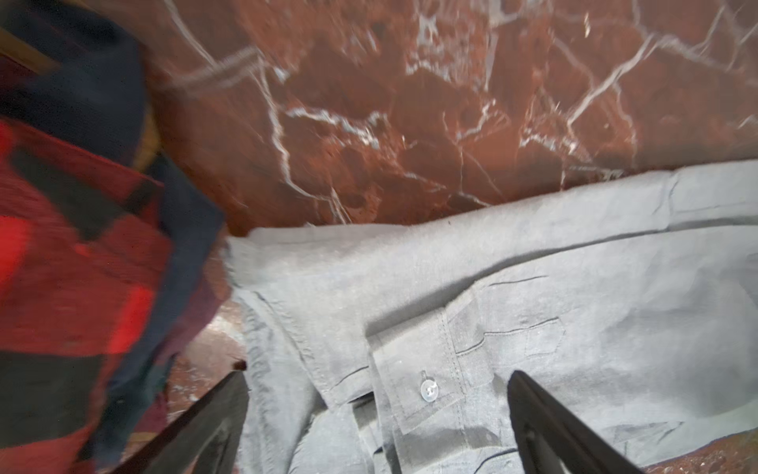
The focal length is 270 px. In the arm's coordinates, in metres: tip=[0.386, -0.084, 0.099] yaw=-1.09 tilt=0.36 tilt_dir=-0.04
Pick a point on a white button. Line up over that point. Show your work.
White button: pixel (430, 390)
Where the gripper would land: (353, 308)
Gap right in the picture ≈ 0.050 m
Gap up in the picture ≈ -0.056 m
Picture right, in the arm's axes = (cos(yaw), sin(yaw)) = (cos(-1.09), sin(-1.09)) = (0.462, -0.887)
Picture up, in the arm's axes = (-sin(yaw), cos(yaw)) = (0.887, 0.462)
Move = gap right × picture right + gap up × picture up = 0.050 × (0.462, -0.887) + (-0.056) × (0.887, 0.462) = (-0.027, -0.070) m
Target = tip + move = (0.386, -0.084) + (-0.027, -0.070) = (0.359, -0.154) m
Distance to move = √((-0.027)² + (-0.070)²) = 0.075 m
Lined up to begin with (within 0.02 m)? 0.075 ≥ 0.02, so no
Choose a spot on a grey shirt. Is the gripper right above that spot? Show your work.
Grey shirt: pixel (593, 287)
Where the gripper would land: (353, 308)
Gap right in the picture ≈ 0.181 m
Gap up in the picture ≈ -0.001 m
Picture right, in the arm's axes = (cos(yaw), sin(yaw)) = (cos(-1.09), sin(-1.09)) = (0.462, -0.887)
Picture up, in the arm's axes = (-sin(yaw), cos(yaw)) = (0.887, 0.462)
Move = gap right × picture right + gap up × picture up = 0.181 × (0.462, -0.887) + (-0.001) × (0.887, 0.462) = (0.083, -0.161) m
Target = tip + move = (0.386, -0.084) + (0.083, -0.161) = (0.469, -0.245) m
Distance to move = √(0.083² + (-0.161)²) = 0.181 m
Lined up (within 0.02 m)? 0.181 ≥ 0.02, so no
